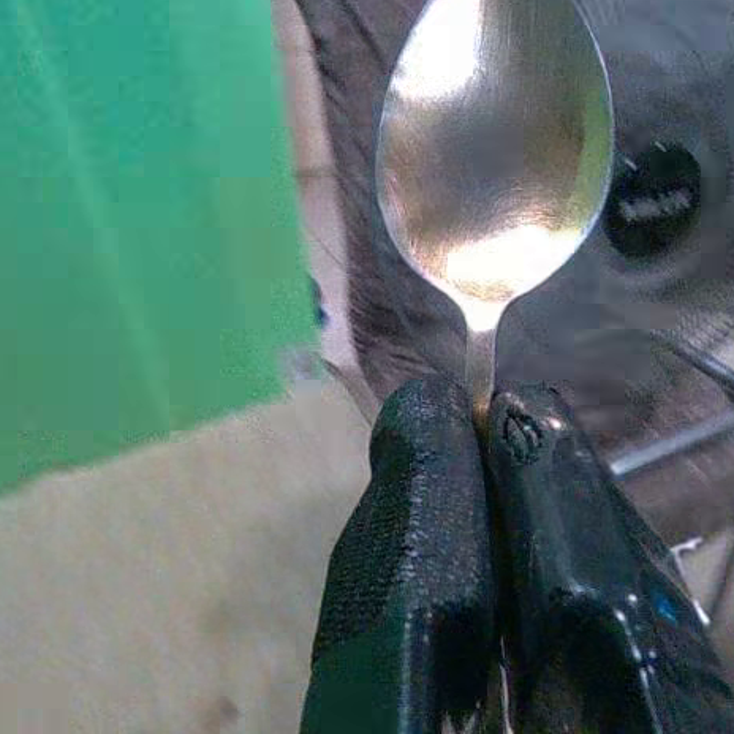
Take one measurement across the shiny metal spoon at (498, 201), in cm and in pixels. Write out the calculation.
Physical size ≈ 4.1 cm
Endpoints: (380, 201), (603, 201)
Apparent size = 603 - 380 = 223 px
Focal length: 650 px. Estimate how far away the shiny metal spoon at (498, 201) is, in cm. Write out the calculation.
Depth = focal length * physical size / apparent size = 650 * 4.1 / 223 = 12.0 cm
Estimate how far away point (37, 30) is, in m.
0.192
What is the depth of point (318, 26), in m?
0.677
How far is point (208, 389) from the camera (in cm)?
29.4
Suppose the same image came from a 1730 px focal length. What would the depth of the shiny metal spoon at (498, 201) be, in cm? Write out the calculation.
Depth = focal length * physical size / apparent size = 1730 * 4.1 / 223 = 31.8 cm
